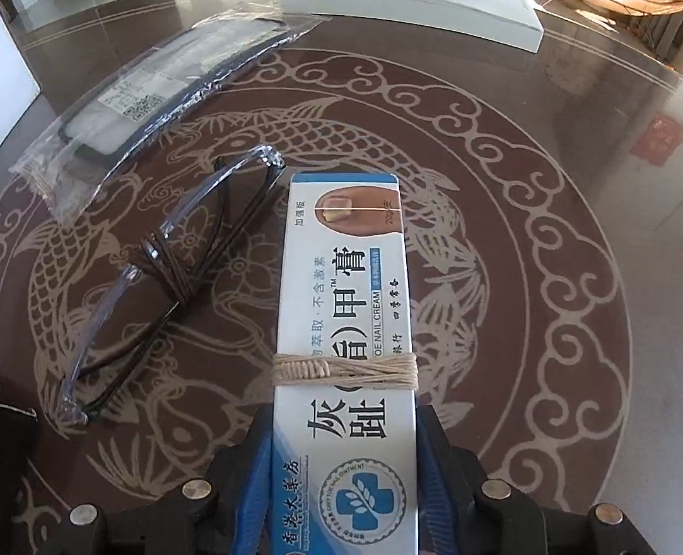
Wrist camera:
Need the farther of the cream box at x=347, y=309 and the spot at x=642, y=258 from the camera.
the spot at x=642, y=258
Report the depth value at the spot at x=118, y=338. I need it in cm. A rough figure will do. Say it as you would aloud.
fourteen centimetres
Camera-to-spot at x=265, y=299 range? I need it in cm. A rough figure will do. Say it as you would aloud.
fifteen centimetres
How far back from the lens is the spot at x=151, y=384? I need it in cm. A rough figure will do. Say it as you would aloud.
thirteen centimetres
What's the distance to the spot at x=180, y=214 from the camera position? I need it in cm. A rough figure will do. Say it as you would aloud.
fourteen centimetres
